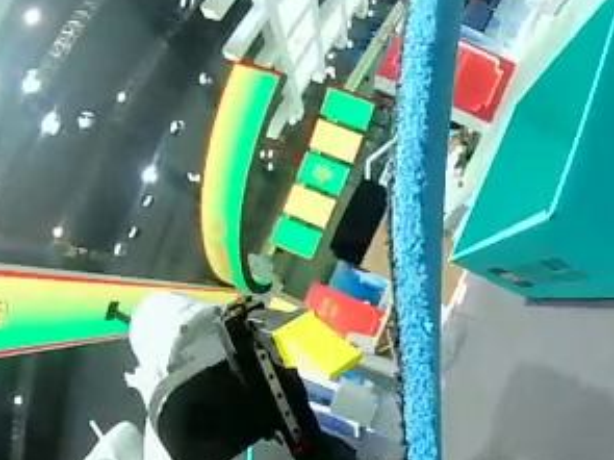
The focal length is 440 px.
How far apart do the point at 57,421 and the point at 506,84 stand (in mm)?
9824

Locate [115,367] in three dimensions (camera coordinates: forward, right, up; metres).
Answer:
(7.089, -3.523, -2.177)

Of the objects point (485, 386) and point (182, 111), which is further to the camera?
point (182, 111)

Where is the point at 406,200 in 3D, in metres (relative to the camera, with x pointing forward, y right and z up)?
(0.066, 0.015, 0.005)

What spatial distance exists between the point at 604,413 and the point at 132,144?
7199 millimetres

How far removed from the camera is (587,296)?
1.322ft

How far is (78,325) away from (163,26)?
473.2cm

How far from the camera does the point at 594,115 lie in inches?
11.10

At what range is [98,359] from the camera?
7118 mm

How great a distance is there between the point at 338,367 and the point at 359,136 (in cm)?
771.9

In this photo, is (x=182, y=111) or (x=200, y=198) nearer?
(x=182, y=111)

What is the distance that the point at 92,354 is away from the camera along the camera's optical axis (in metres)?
7.13

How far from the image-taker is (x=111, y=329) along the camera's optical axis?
7185 mm

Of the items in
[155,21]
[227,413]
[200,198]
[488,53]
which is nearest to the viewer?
[227,413]

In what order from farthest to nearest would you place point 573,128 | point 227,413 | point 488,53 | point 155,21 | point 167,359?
point 488,53 → point 155,21 → point 573,128 → point 167,359 → point 227,413

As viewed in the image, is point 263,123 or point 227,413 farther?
point 263,123

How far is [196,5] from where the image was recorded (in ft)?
20.64

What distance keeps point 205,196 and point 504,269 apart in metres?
7.59

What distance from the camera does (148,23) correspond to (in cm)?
575.7

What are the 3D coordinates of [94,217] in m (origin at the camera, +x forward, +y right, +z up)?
(6.480, -3.406, 0.343)

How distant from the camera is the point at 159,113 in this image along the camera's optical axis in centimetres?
680.7

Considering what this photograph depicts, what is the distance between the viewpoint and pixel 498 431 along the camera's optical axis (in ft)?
1.62

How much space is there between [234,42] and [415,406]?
806.0 centimetres
